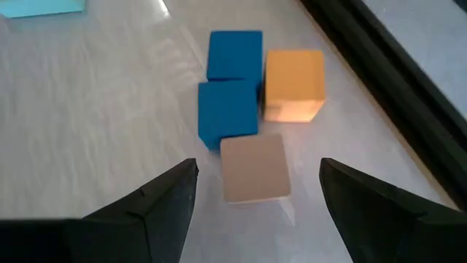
How much left-right adjustment before the fingers are lined up with the orange-yellow block? Reply in plain English.
I need to move sideways to line up with the orange-yellow block, and the move is 1.8 cm to the right.
Ignoring left-right and up-down, how far ahead of the fingers along the gripper's pointing direction is the orange-yellow block? Reply in plain English.
In the pointing direction, the distance still to close between the jaws and the orange-yellow block is 2.0 cm.
Report the orange-yellow block's offset above or below the gripper's aim line in the gripper's frame. Reply in plain English.
The gripper-frame vertical offset from the gripper line to the orange-yellow block comes out to 3.7 cm up.
